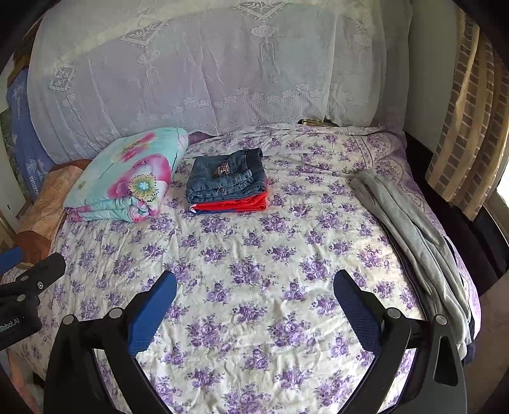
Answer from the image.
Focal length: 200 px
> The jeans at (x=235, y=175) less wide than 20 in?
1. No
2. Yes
2.
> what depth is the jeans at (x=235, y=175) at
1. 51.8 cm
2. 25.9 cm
1.
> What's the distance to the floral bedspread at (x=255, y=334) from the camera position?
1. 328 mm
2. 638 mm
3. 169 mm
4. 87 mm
1.
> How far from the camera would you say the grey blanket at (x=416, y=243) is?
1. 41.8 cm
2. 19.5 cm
1.
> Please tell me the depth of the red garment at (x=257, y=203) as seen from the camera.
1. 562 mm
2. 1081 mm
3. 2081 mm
1.
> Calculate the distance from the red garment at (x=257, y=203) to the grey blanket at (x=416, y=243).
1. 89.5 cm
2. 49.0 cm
2.
